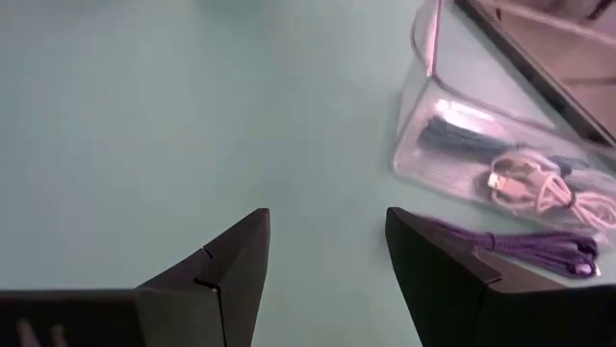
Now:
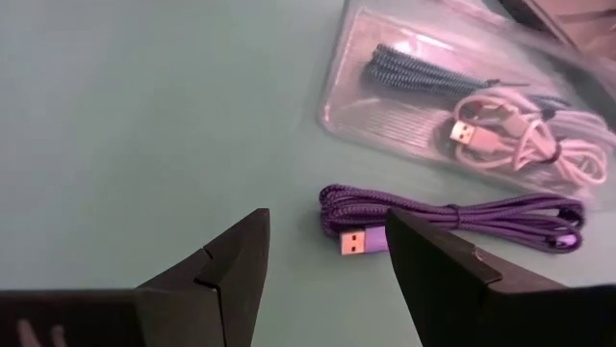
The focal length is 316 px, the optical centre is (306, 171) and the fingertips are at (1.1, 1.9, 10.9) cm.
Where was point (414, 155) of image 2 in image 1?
[460, 196]
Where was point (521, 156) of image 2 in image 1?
[542, 201]
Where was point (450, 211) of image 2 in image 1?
[488, 237]
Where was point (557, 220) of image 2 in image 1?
[575, 251]
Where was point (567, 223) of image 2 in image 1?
[583, 254]
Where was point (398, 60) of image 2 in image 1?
[448, 127]
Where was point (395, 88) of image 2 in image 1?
[446, 147]
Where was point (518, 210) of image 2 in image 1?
[543, 241]
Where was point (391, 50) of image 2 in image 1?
[442, 120]
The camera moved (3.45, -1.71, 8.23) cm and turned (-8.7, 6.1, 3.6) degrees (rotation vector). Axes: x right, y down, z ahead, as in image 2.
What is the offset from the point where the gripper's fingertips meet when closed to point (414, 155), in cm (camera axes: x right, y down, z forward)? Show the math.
Match in image 1: (460, 196)
Lens distortion: small
Corrected for the turn = (460, 196) rotated by (8.7, -6.1, -3.6) degrees = (420, 140)
Parallax in y = 140 - 155 = -15 px
Pixels from centre = 140 - 171 = -31 px
Depth = (focal length * move down - pixels from centre * move ahead) / parallax = (316 * (-1.71) - (-31) * 8.23) / (-15) = (-540.36 - (-255.13)) / (-15) = -285.23 / (-15) = 19.0 cm
Right of the camera = (x - centre x) * depth / focal length = (414 - 306) * 19.0 / 316 = 6.5 cm
Down from the camera = (y - centre y) * depth / focal length = (155 - 171) * 19.0 / 316 = -1.0 cm
Offset = (right, down, depth) - fingertips = (6.5, -1.0, 19.0) - (1.1, 1.9, 10.9) = (5.4, -2.9, 8.1) cm
Between the fingers? no
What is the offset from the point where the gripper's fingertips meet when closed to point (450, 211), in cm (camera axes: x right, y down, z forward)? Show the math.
Match in image 1: (488, 237)
Lens distortion: small
Corrected for the turn = (488, 237) rotated by (8.7, -6.1, -3.6) degrees = (445, 176)
Parallax in y = 176 - 211 = -35 px
Pixels from centre = 176 - 171 = 5 px
Depth = (focal length * move down - pixels from centre * move ahead) / parallax = (316 * (-1.71) - 5 * 8.23) / (-35) = (-540.36 - 41.15) / (-35) = -581.51 / (-35) = 16.6 cm
Right of the camera = (x - centre x) * depth / focal length = (450 - 306) * 16.6 / 316 = 7.6 cm
Down from the camera = (y - centre y) * depth / focal length = (211 - 171) * 16.6 / 316 = 2.1 cm
Offset = (right, down, depth) - fingertips = (7.6, 2.1, 16.6) - (1.1, 1.9, 10.9) = (6.5, 0.2, 5.7) cm
Between the fingers? no
